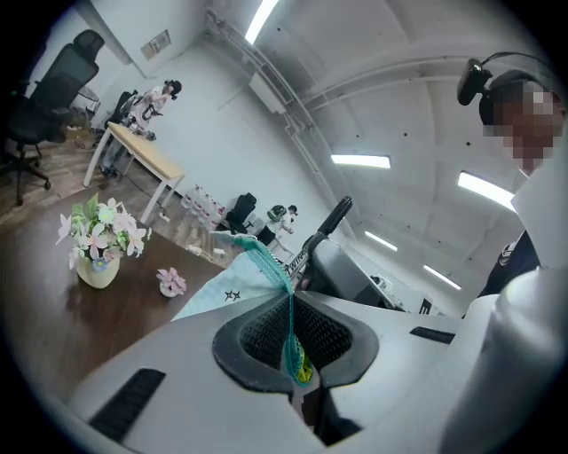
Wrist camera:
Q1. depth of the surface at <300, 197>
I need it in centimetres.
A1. 413.1cm

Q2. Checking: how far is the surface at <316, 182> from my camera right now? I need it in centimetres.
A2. 419.3cm

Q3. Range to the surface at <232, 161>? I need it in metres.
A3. 2.848m

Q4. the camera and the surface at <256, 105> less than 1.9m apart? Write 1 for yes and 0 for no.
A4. 0

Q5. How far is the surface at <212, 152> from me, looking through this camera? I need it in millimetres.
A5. 2555mm

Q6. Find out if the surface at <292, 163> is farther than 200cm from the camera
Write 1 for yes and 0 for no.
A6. 1

